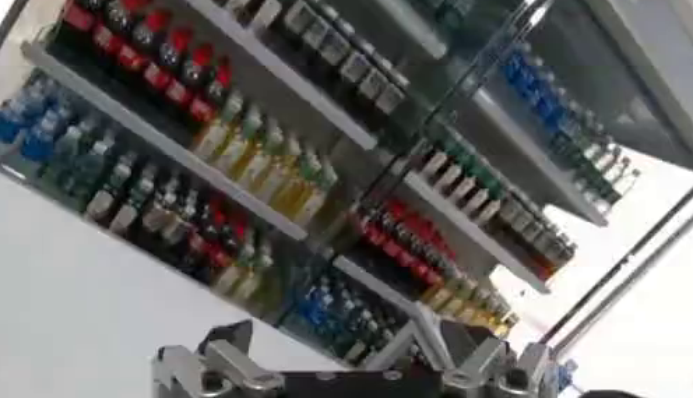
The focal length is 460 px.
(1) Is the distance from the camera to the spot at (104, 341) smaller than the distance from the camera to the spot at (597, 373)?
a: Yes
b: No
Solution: a: Yes
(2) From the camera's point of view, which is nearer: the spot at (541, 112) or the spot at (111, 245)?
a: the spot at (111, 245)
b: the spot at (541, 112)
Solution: a: the spot at (111, 245)
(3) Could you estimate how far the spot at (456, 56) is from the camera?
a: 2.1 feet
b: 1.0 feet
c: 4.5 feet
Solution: c: 4.5 feet
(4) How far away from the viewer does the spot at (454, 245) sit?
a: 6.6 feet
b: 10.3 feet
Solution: a: 6.6 feet
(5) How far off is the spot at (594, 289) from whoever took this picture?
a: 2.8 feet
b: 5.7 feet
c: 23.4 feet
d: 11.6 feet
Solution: b: 5.7 feet
